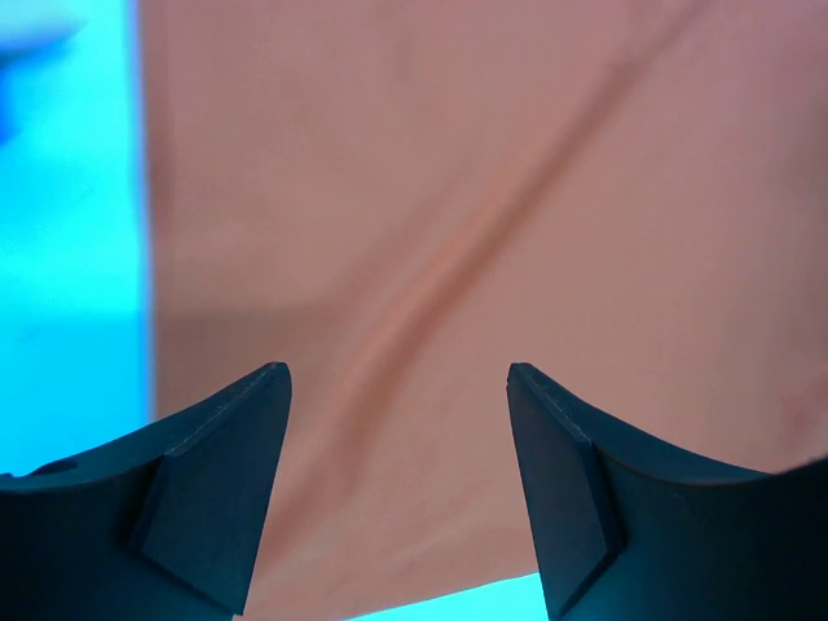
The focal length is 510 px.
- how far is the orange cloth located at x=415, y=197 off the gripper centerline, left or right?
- right 0.5 cm
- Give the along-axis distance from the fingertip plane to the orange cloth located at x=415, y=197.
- approx. 13.4 cm
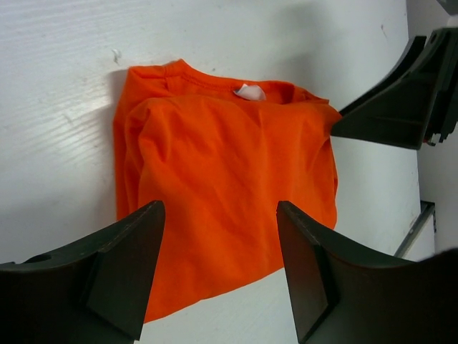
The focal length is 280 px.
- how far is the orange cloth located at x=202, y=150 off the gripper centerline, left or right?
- left 1.4 cm
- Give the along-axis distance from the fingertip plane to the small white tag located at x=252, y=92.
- approx. 14.8 cm
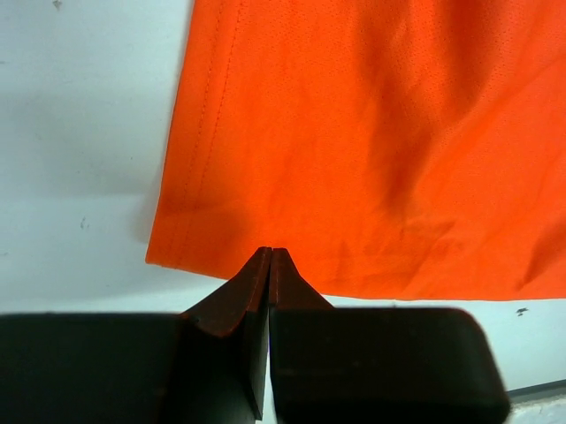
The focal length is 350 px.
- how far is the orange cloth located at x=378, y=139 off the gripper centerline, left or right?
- right 5.0 cm
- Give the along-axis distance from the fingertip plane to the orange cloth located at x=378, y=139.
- approx. 5.1 cm
